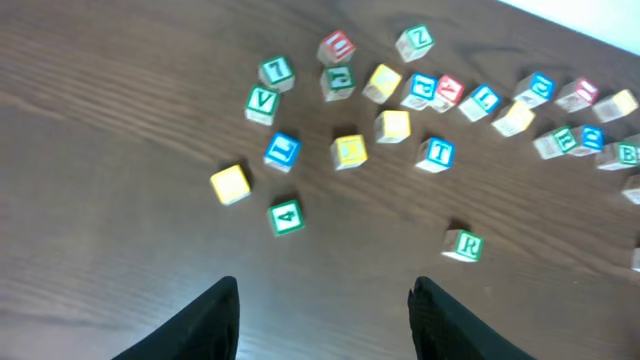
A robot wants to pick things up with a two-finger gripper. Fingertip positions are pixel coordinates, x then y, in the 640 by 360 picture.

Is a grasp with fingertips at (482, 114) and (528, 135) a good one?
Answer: No

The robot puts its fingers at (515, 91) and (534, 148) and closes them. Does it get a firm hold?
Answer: No

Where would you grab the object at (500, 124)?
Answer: [[496, 93], [512, 152]]

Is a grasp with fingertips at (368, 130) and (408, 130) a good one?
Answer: Yes

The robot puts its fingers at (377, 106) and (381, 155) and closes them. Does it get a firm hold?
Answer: Yes

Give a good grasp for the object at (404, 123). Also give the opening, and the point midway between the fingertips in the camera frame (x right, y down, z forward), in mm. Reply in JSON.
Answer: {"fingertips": [[378, 154], [400, 108]], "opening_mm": 68, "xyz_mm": [82, -60, 395]}

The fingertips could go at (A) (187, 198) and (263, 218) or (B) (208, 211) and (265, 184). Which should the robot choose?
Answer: B

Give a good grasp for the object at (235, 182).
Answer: [[210, 198], [255, 177]]

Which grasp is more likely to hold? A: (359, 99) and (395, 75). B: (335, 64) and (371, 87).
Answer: A

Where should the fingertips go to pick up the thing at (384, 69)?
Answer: [[360, 77], [396, 99]]

